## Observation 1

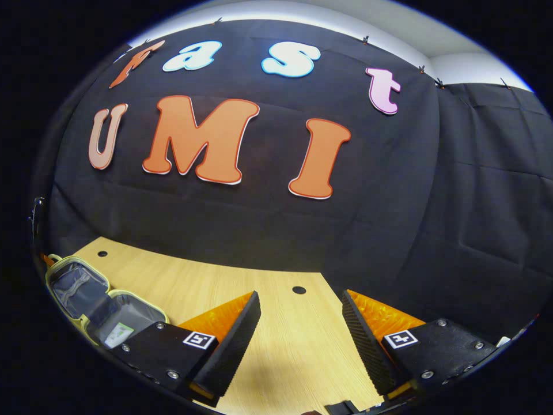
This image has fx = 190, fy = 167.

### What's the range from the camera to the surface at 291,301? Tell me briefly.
It's 20.0 inches away.

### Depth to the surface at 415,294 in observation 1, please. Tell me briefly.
Estimated at 22.8 inches.

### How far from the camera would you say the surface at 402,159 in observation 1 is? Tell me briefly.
I'd estimate 22.1 inches.

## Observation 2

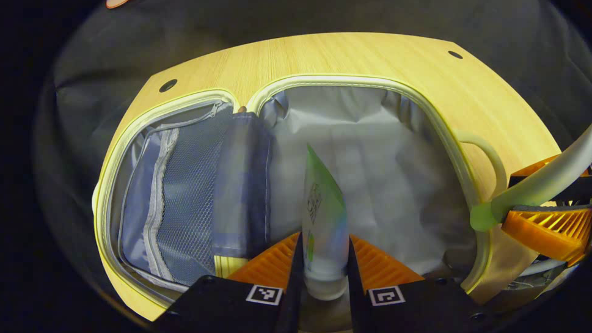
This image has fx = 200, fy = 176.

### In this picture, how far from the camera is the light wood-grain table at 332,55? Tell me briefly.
Around 15.5 inches.

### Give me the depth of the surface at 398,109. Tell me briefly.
Maybe 9.4 inches.

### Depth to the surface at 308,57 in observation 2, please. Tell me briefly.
Estimated at 15.5 inches.

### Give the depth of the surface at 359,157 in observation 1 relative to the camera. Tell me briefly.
About 21.5 inches from the camera.

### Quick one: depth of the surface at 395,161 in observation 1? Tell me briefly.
Roughly 22.1 inches.

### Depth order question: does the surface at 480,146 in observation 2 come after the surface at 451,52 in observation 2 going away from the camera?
no

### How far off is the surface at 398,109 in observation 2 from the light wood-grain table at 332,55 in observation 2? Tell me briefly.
That's roughly 10.6 inches.

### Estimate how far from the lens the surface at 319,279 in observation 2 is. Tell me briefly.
It's 4.2 inches away.

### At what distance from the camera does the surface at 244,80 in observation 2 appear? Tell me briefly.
That's 14.5 inches.

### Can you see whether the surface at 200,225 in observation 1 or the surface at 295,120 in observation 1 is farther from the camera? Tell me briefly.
It would be the surface at 200,225 in observation 1.

